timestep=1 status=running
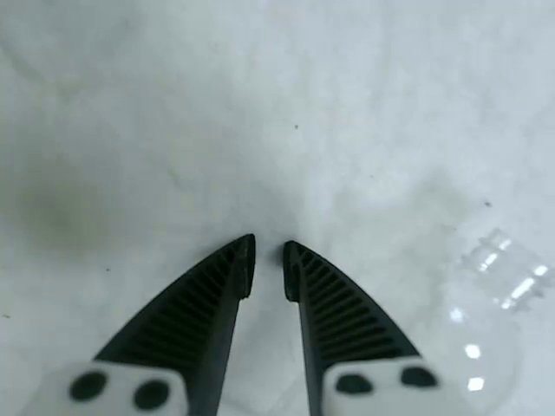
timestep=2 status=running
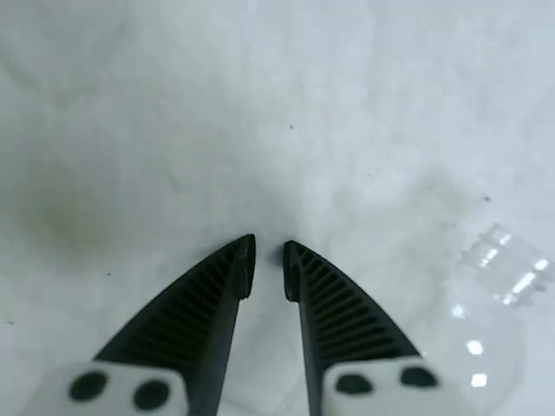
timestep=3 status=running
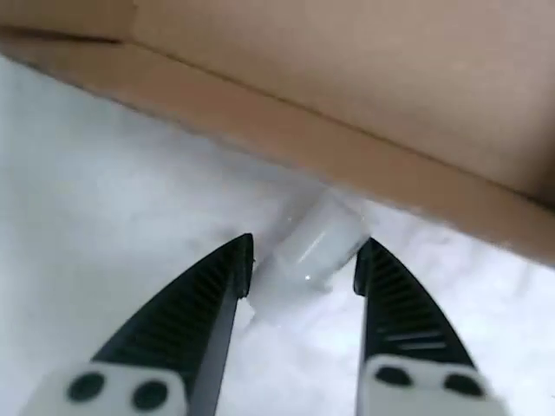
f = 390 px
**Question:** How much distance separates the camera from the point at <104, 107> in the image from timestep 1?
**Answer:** The point at <104, 107> in the image from timestep 1 appears at a camera distance of 0.116m.

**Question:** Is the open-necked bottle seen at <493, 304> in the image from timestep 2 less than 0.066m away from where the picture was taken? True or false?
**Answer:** false

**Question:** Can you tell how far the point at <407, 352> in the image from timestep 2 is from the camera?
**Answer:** The estimated depth of the point at <407, 352> in the image from timestep 2 from the camera is 0.082m.

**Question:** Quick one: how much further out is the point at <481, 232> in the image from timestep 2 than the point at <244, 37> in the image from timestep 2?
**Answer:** The offset in depth of the point at <481, 232> in the image from timestep 2 relative to the point at <244, 37> in the image from timestep 2 is 0.020m.

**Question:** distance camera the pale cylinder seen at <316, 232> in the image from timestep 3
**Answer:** The pale cylinder seen at <316, 232> in the image from timestep 3 appears at a camera distance of 0.123m.

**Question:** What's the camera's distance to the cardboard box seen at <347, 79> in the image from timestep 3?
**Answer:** Along the camera's viewing axis, the cardboard box seen at <347, 79> in the image from timestep 3 is 0.127m out.

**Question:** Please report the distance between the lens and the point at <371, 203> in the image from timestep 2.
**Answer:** The depth at the point at <371, 203> in the image from timestep 2 is 0.127m.

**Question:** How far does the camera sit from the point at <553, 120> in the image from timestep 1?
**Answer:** The estimated depth of the point at <553, 120> in the image from timestep 1 from the camera is 0.119m.

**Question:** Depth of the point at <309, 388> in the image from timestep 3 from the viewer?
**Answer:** The range from the camera to the point at <309, 388> in the image from timestep 3 is 0.166m.

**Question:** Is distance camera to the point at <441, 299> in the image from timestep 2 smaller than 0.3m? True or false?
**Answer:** true

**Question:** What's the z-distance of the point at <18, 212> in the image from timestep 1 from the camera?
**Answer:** In camera coordinates, the point at <18, 212> in the image from timestep 1 has a depth of 0.126m.

